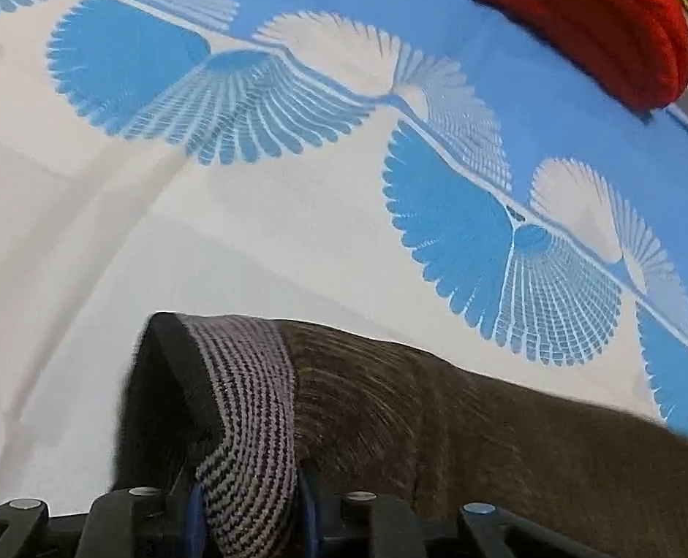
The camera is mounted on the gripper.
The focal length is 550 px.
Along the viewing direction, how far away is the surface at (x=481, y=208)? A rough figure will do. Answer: I'd estimate 18in.
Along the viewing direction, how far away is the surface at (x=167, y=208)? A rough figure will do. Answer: I'd estimate 13in.
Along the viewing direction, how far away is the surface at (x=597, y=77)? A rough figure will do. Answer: I'd estimate 31in.
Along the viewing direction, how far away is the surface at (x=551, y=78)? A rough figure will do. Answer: I'd estimate 27in.
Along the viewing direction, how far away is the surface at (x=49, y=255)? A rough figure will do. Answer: I'd estimate 11in.
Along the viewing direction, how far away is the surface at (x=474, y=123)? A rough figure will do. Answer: I'd estimate 21in.
